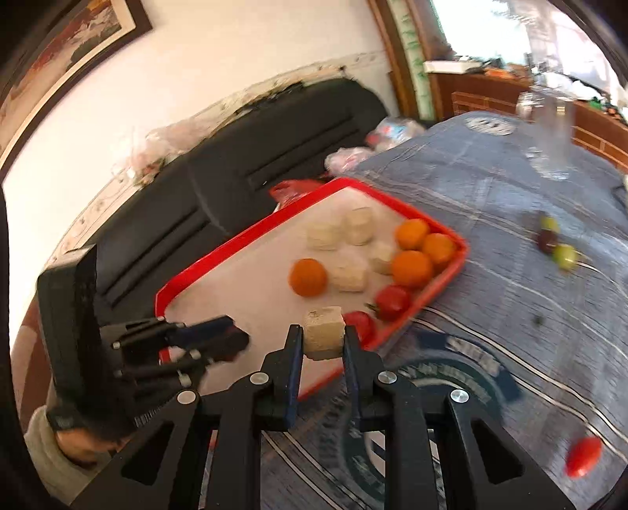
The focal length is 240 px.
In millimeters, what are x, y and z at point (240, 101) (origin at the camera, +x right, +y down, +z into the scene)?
(-389, -812, 911)

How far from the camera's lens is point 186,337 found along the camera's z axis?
0.560ft

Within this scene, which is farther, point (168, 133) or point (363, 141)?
point (363, 141)

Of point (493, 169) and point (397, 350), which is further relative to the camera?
point (493, 169)

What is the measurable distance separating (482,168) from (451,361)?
0.32 meters

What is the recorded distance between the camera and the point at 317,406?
0.17 meters

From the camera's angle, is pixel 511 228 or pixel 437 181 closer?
pixel 511 228

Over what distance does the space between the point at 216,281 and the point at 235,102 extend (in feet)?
3.50

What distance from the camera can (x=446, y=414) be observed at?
6.0 centimetres

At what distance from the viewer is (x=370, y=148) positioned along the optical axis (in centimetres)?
96.6

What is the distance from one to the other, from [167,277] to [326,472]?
0.94m

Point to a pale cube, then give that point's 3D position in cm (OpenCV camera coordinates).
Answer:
(323, 333), at (0.2, 3.1, 11.6)

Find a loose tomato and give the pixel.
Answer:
(583, 456)

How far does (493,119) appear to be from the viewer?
395mm

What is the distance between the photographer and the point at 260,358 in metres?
0.20

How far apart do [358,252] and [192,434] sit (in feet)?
0.74

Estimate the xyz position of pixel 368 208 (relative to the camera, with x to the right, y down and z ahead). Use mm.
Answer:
(52, -66, 251)

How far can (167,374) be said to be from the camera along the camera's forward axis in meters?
0.12

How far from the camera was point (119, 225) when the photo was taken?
72.0cm
